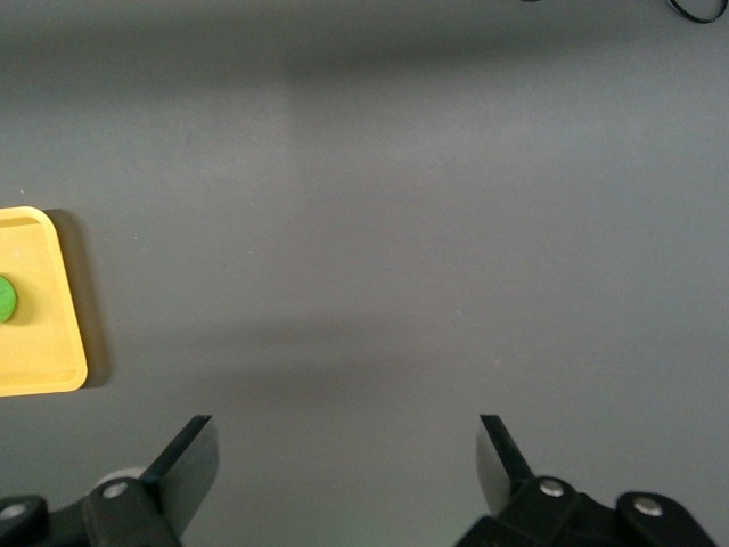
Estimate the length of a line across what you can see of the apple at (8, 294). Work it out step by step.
Physical size ≈ 5.6 cm
Endpoints: (8, 280), (8, 319)
Size in pixels = 319 - 280 = 39 px
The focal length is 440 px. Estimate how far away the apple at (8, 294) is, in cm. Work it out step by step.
Depth = focal length * physical size / size in pixels = 440 * 5.6 / 39 = 63.2 cm
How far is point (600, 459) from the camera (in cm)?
60.7
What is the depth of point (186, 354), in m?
0.626
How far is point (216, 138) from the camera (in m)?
0.569
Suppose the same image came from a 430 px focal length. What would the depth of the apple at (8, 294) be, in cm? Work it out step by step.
Depth = focal length * physical size / size in pixels = 430 * 5.6 / 39 = 61.7 cm
